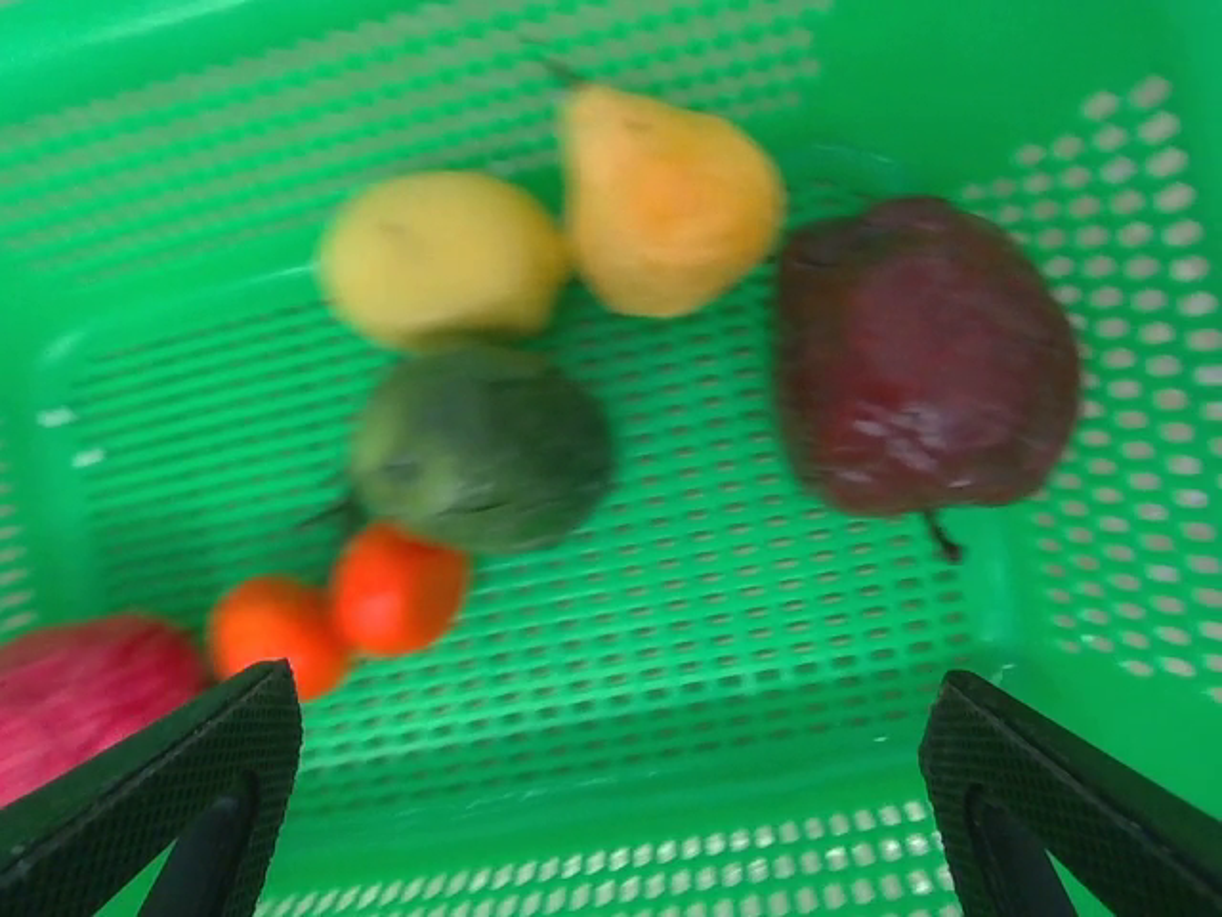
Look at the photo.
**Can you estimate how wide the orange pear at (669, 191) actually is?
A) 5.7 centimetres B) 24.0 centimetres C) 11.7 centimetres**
A

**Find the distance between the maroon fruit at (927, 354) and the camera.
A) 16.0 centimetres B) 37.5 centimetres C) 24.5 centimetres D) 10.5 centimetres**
A

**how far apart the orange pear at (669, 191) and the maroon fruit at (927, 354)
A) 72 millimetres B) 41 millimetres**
A

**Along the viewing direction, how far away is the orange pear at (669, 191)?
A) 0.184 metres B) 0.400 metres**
A

